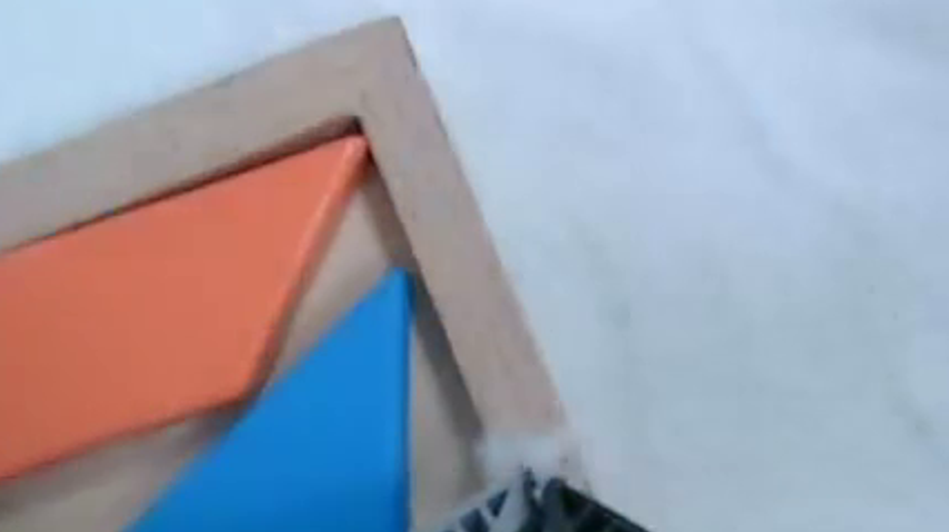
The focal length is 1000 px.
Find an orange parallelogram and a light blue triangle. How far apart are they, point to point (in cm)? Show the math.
Orange parallelogram: pixel (130, 319), depth ≈ 14.1 cm
Light blue triangle: pixel (317, 441), depth ≈ 14.3 cm
Offset across the image ≈ 3.1 cm
Depth offset = 14.3 - 14.1 = 0.2 cm
Total distance = sqrt(offset across the image^2 + depth offset^2) = sqrt(3.1^2 + 0.2^2) = 3.1 cm
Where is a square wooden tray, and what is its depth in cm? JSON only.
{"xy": [451, 221], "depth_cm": 14.5}
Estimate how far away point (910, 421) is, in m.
0.151
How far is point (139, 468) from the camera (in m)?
0.148
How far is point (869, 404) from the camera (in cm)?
15.1
